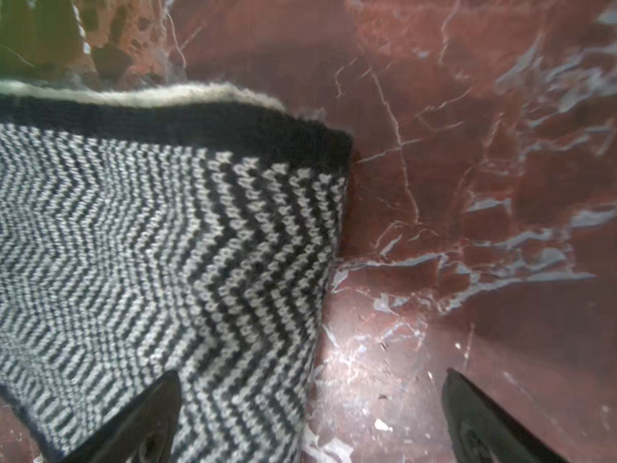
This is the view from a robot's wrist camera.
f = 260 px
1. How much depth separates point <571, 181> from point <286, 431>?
about 3.0cm
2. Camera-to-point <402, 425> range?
about 12.6cm
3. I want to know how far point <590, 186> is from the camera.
about 9.6cm
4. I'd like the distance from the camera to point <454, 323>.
about 11.5cm
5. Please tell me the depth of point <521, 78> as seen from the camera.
about 9.9cm
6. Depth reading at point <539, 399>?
about 10.8cm
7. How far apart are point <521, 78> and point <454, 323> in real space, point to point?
about 9.5cm
